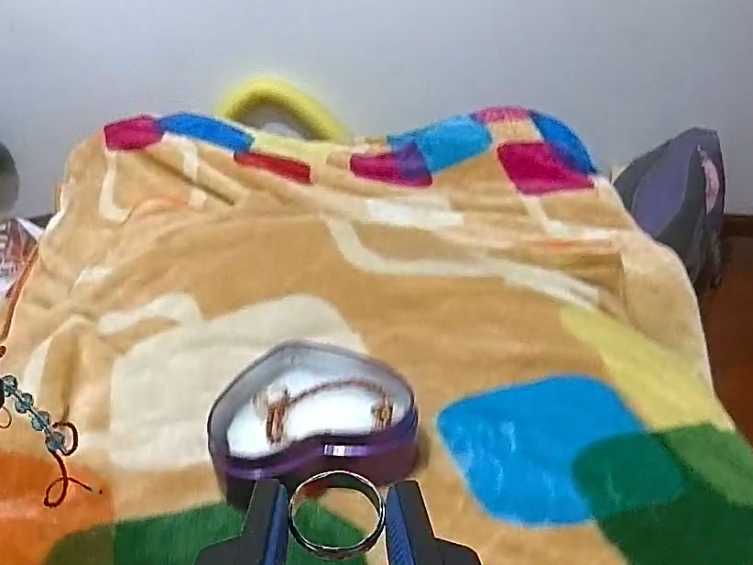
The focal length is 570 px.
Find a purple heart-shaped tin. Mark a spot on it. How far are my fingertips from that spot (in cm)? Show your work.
Where the fingertips would meet: at (330, 516), depth ≈ 12.9 cm
Purple heart-shaped tin: at (346, 462), depth ≈ 25.5 cm
Forward = object depth - fingertip depth = 25.5 - 12.9 = 12.6 cm
Right of the fingertips ≈ 0.8 cm
Down from the fingertips ≈ 1.0 cm
Total distance = √(forward² + right² + down²) = √(12.6² + 0.8² + 1.0²) = 12.7 cm
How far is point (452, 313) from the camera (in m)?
0.370
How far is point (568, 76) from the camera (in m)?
1.252
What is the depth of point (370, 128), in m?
1.436
